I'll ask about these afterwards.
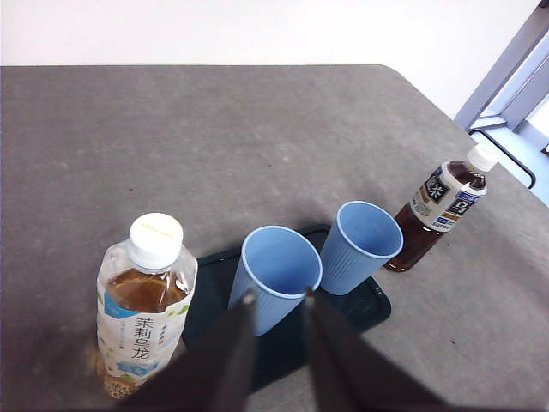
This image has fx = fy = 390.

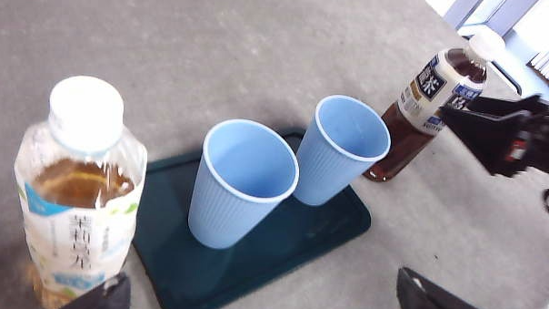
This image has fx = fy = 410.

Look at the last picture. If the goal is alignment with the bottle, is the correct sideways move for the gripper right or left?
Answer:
left
